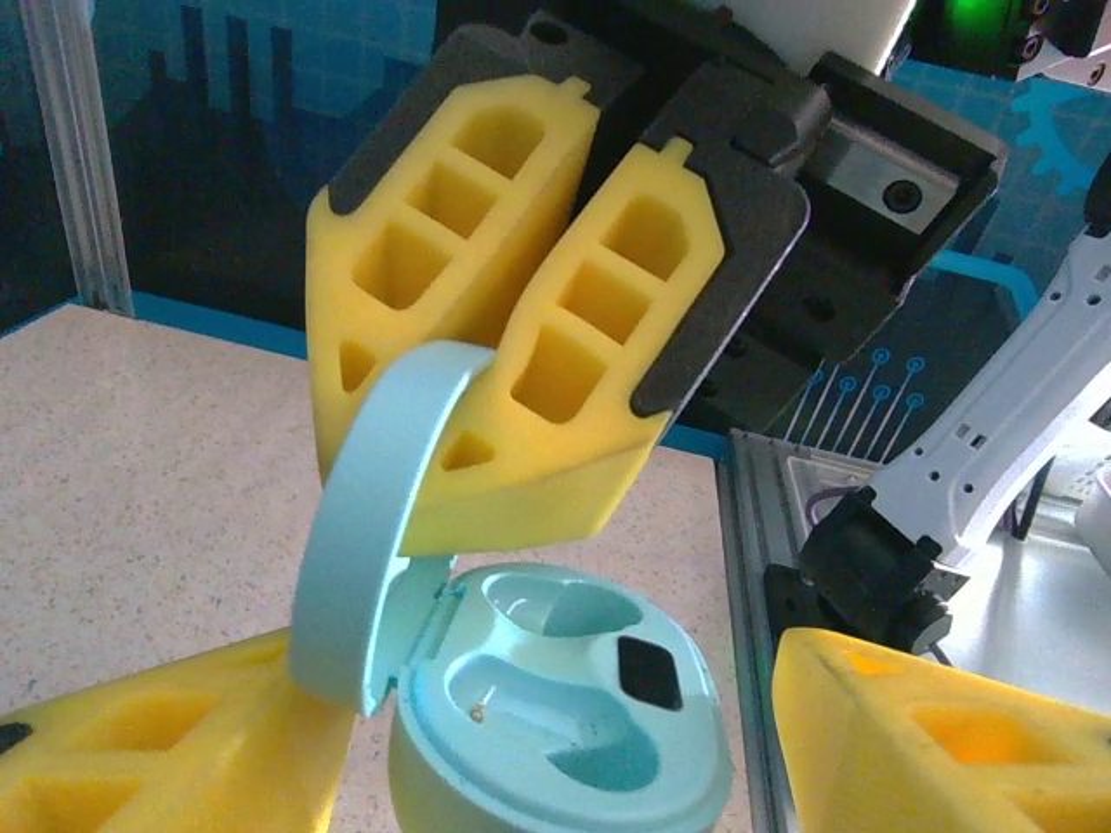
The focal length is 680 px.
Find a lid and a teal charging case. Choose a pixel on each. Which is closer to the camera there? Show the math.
Lid: at (365, 599), depth ≈ 5.5 cm
Teal charging case: at (561, 707), depth ≈ 7.9 cm
Compare the depths: 5.5 < 7.9
Answer: lid
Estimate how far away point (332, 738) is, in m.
0.081
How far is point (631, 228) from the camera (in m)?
0.093
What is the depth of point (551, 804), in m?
0.060
